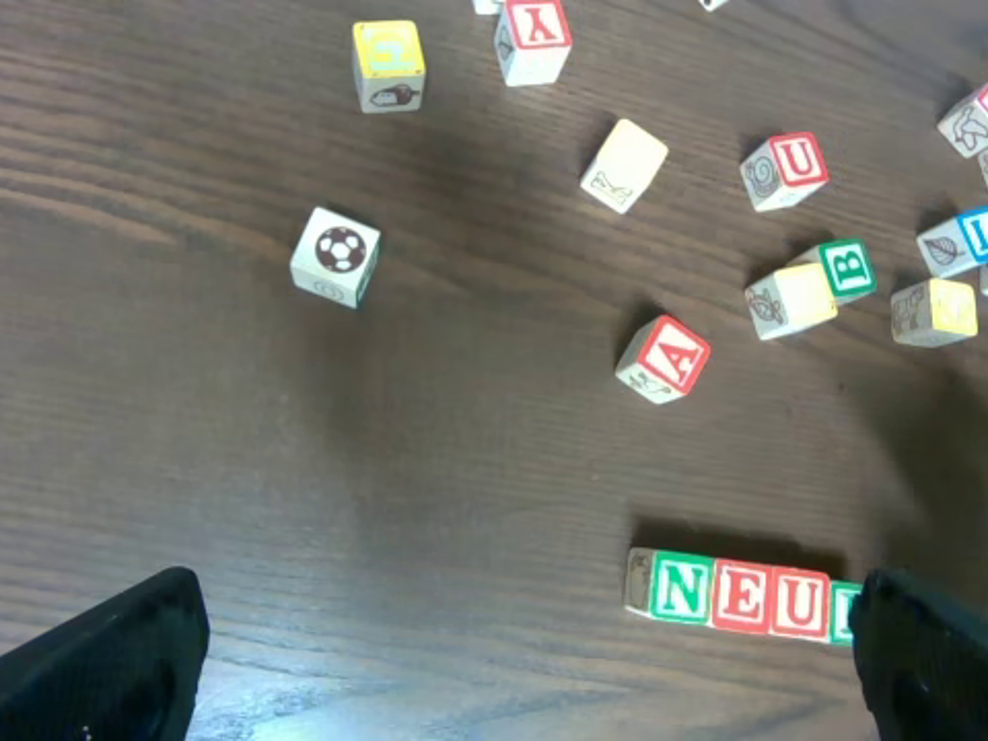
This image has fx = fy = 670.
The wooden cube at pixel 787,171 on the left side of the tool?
no
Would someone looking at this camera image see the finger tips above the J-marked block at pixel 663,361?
no
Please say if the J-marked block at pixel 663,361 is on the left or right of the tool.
right
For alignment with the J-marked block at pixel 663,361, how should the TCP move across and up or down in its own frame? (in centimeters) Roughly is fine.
7cm to the right / 6cm down
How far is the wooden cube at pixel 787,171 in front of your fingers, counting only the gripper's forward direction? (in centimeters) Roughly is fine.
30cm
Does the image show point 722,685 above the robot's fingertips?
no
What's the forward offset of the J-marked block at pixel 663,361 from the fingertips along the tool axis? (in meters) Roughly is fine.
0.21m
